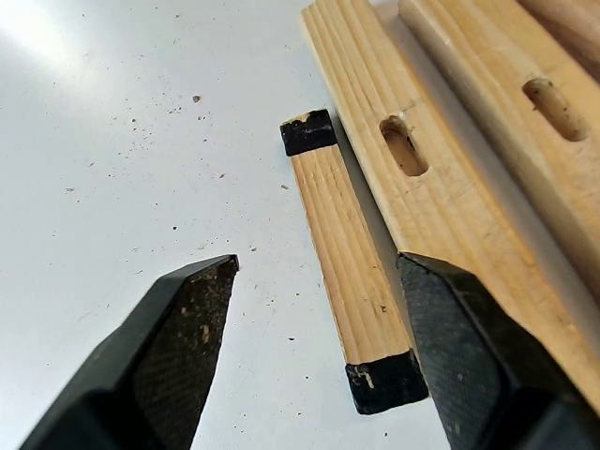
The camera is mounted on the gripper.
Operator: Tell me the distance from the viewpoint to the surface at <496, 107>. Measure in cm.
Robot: 12.7 centimetres.
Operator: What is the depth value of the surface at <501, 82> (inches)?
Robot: 5.0 inches.
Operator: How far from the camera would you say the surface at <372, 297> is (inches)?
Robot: 4.9 inches.
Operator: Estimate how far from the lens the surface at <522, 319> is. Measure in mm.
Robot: 99 millimetres.
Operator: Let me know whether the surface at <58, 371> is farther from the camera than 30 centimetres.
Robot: No.
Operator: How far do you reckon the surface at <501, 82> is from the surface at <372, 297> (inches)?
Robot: 4.4 inches.
